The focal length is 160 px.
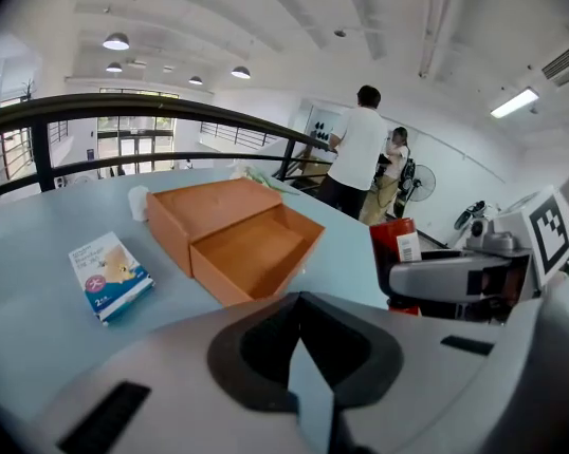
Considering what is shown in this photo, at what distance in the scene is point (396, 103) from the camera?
2430mm

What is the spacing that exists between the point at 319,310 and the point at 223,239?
9.71 inches

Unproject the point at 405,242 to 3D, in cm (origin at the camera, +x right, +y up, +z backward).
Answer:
(10.3, -1.5, -11.5)

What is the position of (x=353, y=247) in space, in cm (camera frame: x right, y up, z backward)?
(19.0, -5.9, -41.3)

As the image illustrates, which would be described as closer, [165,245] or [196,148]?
[165,245]

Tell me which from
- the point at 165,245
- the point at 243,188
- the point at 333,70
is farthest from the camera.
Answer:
the point at 333,70

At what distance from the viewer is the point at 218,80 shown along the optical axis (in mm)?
3790

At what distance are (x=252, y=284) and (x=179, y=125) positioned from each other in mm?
6007

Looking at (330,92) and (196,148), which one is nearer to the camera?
(330,92)

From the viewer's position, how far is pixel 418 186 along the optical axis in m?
2.706

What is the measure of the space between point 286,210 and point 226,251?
17.0 cm

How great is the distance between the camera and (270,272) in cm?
26.6

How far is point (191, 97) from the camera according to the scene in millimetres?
3753

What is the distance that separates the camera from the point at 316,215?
1.722 feet

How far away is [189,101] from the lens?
0.485 m

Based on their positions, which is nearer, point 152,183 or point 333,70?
point 152,183

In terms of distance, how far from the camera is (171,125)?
12.667 ft

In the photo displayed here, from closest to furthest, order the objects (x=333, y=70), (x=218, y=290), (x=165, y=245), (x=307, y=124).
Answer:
(x=218, y=290) → (x=165, y=245) → (x=333, y=70) → (x=307, y=124)

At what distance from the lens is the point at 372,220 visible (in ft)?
6.831

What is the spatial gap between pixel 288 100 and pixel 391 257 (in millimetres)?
5048

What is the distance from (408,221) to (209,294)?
250 mm

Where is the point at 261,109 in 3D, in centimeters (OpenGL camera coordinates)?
(-75.4, 359.9, -414.5)

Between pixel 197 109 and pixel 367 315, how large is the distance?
80.5 cm
